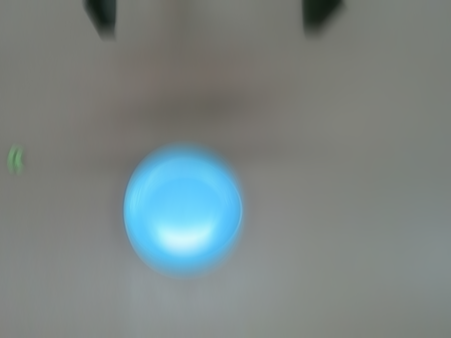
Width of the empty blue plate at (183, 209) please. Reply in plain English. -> Close to 0.198 metres.
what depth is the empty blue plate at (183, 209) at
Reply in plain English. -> Depth: 0.543 metres.
